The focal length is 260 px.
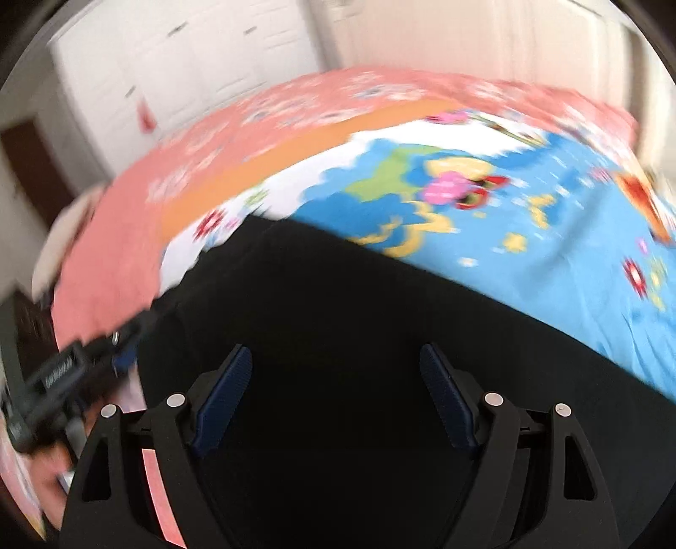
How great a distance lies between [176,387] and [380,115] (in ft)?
1.65

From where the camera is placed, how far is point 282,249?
0.504 feet

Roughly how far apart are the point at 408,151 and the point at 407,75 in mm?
701

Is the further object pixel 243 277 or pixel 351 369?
pixel 243 277

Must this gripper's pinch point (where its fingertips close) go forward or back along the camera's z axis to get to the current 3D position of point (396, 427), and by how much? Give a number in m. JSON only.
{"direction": "back", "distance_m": 0.035}

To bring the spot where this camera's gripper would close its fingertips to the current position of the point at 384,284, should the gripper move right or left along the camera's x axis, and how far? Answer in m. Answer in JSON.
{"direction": "right", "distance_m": 0.021}

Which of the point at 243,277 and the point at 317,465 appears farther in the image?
the point at 243,277

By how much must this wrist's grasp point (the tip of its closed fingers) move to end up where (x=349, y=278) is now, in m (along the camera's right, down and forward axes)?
(0.003, -0.038, 0.006)

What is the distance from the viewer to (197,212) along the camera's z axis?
0.32m

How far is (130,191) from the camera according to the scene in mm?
633

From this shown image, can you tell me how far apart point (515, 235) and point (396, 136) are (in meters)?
0.23

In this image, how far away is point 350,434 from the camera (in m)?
0.09

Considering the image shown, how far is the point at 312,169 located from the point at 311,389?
26.7cm

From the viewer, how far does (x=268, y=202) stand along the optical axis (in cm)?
27.4

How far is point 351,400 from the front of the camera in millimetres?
103

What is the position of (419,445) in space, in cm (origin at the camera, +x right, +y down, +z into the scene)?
(3.3, 6.8, 8.8)

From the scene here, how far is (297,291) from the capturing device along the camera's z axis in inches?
5.29

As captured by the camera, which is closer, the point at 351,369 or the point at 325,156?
the point at 351,369

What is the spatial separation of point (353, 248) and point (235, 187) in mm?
274

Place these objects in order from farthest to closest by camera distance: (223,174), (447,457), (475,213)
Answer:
(223,174) → (475,213) → (447,457)

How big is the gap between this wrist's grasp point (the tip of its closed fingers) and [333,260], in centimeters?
5.0

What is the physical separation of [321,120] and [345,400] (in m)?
0.54

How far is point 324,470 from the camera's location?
8.6cm

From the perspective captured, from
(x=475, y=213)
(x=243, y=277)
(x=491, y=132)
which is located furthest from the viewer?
(x=491, y=132)

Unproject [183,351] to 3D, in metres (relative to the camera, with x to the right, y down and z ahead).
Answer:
(-0.087, 0.040, 0.122)

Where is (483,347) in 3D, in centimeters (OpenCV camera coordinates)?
(6.4, 3.0, 10.1)

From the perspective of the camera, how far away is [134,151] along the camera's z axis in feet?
3.89
